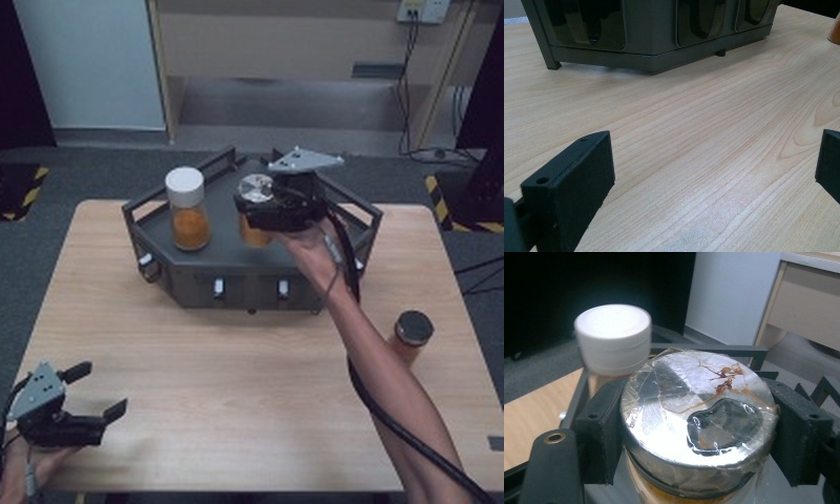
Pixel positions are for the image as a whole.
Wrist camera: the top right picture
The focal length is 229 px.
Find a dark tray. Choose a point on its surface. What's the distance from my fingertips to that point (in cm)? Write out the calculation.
Where the fingertips would meet: at (710, 141), depth ≈ 11.4 cm
Dark tray: at (647, 32), depth ≈ 25.8 cm
Forward = object depth - fingertip depth = 25.8 - 11.4 = 14.4 cm
Right of the fingertips ≈ -5.9 cm
Down from the fingertips ≈ -11.5 cm
Total distance = √(forward² + right² + down²) = √(14.4² + (-5.9)² + (-11.5)²) = 19.3 cm
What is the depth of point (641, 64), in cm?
28.6
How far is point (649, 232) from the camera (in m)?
0.15
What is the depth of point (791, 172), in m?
0.19
